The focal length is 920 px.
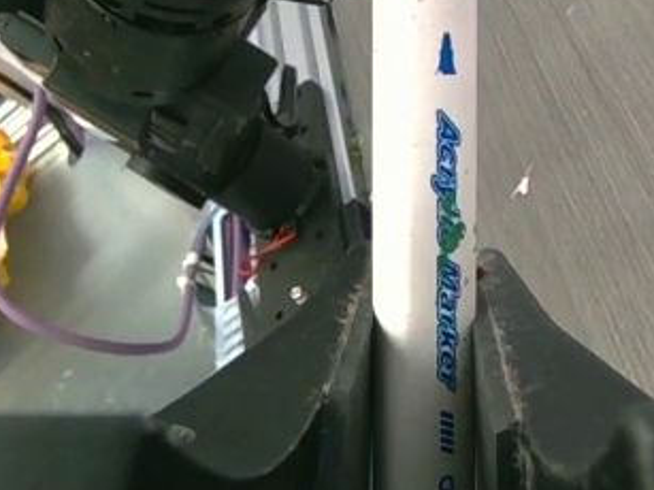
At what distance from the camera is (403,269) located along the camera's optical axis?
107 mm

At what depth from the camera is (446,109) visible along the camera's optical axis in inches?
4.16

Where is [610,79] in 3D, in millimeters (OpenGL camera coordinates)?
(158, 92, -494)

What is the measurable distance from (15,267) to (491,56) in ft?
1.727

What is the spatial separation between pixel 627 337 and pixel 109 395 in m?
0.399

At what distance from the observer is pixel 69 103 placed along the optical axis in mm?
324

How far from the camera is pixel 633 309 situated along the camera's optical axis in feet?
1.394

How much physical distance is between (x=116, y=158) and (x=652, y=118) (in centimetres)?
53.7

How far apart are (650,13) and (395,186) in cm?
44.2

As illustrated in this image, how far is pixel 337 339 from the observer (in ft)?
0.339

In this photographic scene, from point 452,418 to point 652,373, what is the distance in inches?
12.92

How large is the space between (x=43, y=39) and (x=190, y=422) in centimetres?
26.7

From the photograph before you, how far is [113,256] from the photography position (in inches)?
30.93

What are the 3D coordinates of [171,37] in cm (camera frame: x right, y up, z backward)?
(-4.2, 5.7, -25.3)

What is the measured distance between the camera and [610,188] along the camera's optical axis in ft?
1.518

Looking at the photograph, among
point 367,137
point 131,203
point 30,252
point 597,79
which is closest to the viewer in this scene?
point 597,79

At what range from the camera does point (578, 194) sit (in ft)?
1.562

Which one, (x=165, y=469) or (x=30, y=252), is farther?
(x=30, y=252)

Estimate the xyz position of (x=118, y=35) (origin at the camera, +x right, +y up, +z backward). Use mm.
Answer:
(-56, 58, -256)

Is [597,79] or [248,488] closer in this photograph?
[248,488]

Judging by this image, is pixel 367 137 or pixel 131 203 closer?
pixel 367 137

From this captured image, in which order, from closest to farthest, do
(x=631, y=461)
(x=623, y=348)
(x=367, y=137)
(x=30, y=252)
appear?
1. (x=631, y=461)
2. (x=623, y=348)
3. (x=367, y=137)
4. (x=30, y=252)

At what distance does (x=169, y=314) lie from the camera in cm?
68.9
